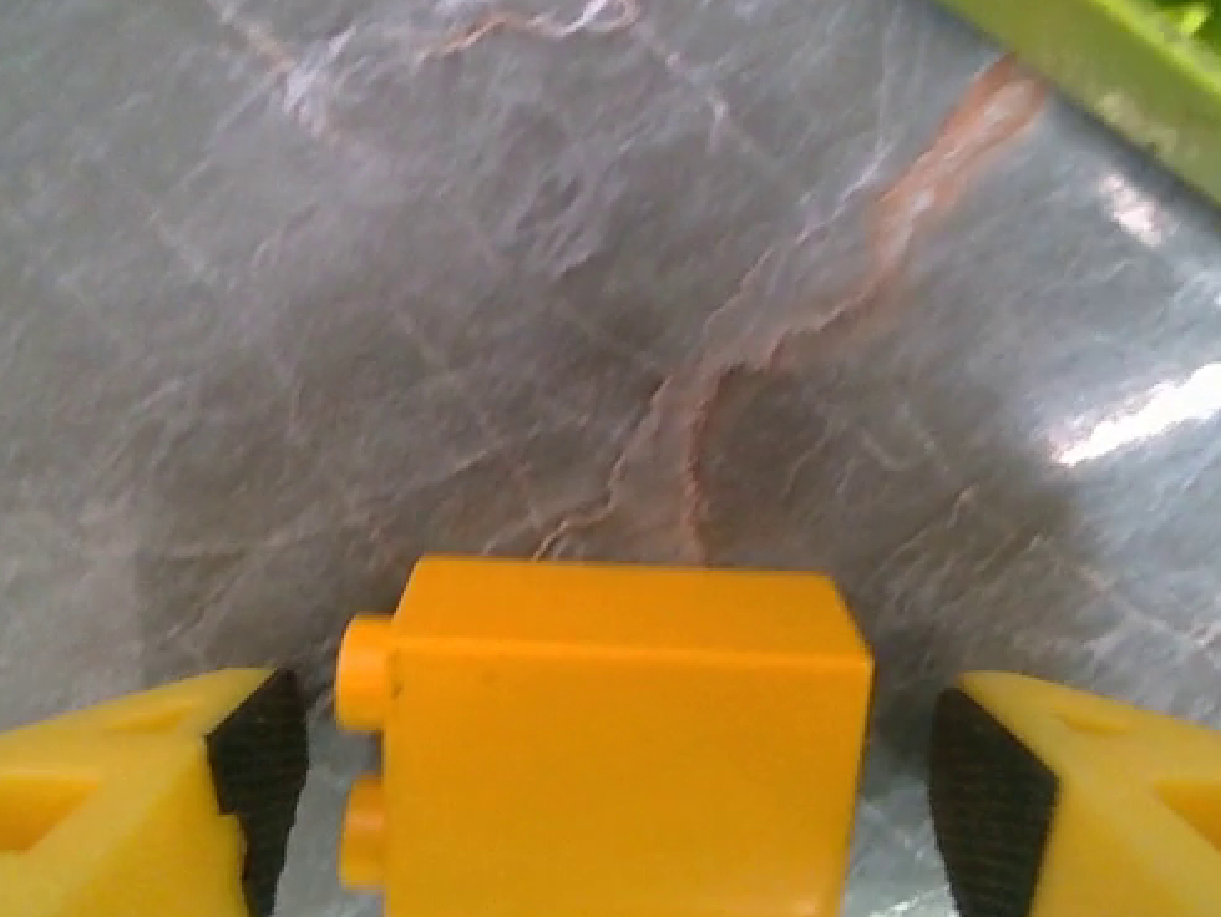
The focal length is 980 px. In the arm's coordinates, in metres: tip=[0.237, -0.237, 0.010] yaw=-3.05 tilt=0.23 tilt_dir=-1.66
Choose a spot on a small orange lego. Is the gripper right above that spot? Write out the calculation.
Small orange lego: at (604, 751)
Spot straight below the gripper: (615, 716)
Offset right in the picture ≈ -0.001 m
Offset up in the picture ≈ 0.006 m (measured parallel to the ground, though from here the point appears below the landing spot)
Picture right, in the arm's axes = (cos(yaw), sin(yaw)) = (cos(-3.05), sin(-3.05)) = (-0.996, -0.091)
Picture up, in the arm's axes = (-sin(yaw), cos(yaw)) = (0.091, -0.996)
Move = offset right * picture right + offset up * picture up = -0.001 * (-0.996, -0.091) + 0.006 * (0.091, -0.996) = (0.002, -0.006) m
Target = tip + move = (0.237, -0.237) + (0.002, -0.006) = (0.239, -0.243) m
Distance to move = sqrt(0.002^2 + (-0.006)^2) = 0.006 m
Lined up (within 0.02 m)? 0.006 < 0.02, so yes
